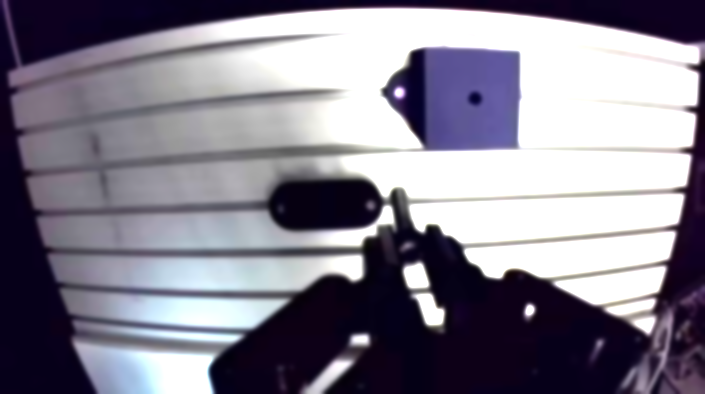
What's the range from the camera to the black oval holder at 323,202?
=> Roughly 360 millimetres.
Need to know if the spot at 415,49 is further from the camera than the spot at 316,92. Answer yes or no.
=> No
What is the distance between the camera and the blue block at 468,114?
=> It's 275 millimetres away.
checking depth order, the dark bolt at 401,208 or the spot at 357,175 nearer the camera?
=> The dark bolt at 401,208 is closer to the camera.
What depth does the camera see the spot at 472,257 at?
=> The depth is 391 millimetres.
